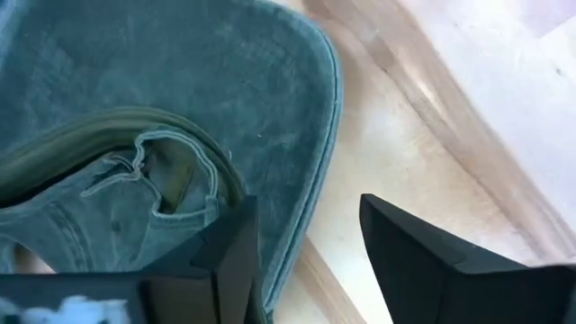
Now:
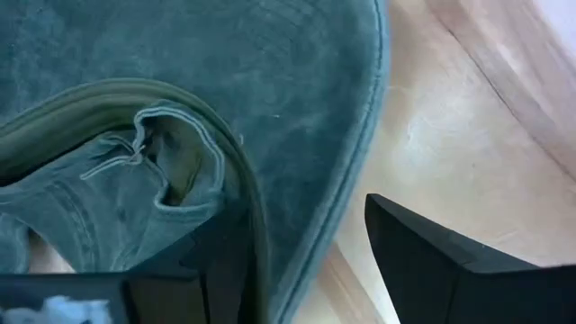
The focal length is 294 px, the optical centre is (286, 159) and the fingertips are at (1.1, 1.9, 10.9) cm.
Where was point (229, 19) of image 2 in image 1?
[215, 57]
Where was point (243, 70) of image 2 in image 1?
[229, 99]
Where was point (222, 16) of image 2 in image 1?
[210, 55]
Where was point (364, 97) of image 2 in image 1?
[326, 121]
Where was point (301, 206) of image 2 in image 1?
[283, 204]
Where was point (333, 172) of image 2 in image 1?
[306, 177]
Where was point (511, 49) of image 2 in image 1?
[426, 84]
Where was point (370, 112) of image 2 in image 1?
[331, 132]
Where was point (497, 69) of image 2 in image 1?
[417, 98]
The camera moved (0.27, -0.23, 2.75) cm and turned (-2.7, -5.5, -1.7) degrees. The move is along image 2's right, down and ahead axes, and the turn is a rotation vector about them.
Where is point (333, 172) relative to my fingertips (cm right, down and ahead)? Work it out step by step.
In image 1: (306, 177)
Lens distortion: small
Corrected for the turn = (306, 177) rotated by (2.7, 5.5, 1.7) degrees = (334, 164)
Disparity in y = 164 - 172 = -8 px, too small to triangulate
Estimated depth: about 11.6 cm
Right of the camera = (x - centre x) * depth / focal length = (333 - 286) * 11.6 / 294 = 1.9 cm
Down from the camera = (y - centre y) * depth / focal length = (172 - 159) * 11.6 / 294 = 0.5 cm
Offset = (right, down, depth) - fingertips = (1.9, 0.5, 11.6) - (1.1, 1.9, 10.9) = (0.8, -1.4, 0.7) cm
Between the fingers? maybe
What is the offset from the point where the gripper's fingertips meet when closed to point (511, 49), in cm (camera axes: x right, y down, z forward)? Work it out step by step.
In image 1: (426, 84)
Lens distortion: small
Corrected for the turn = (426, 84) rotated by (2.7, 5.5, 1.7) degrees = (467, 69)
Disparity in x = 467 - 511 = -44 px
Pixels from centre = 467 - 286 = 181 px
Depth = (focal length * move right - pixels from centre * move ahead) / disparity = (294 * 0.27 - 181 * 2.75) / (-44) = (79.38 - 497.75) / (-44) = -418.37 / (-44) = 9.5 cm
Right of the camera = (x - centre x) * depth / focal length = (511 - 286) * 9.5 / 294 = 7.3 cm
Down from the camera = (y - centre y) * depth / focal length = (49 - 159) * 9.5 / 294 = -3.6 cm
Offset = (right, down, depth) - fingertips = (7.3, -3.6, 9.5) - (1.1, 1.9, 10.9) = (6.2, -5.5, -1.4) cm
Between the fingers? no
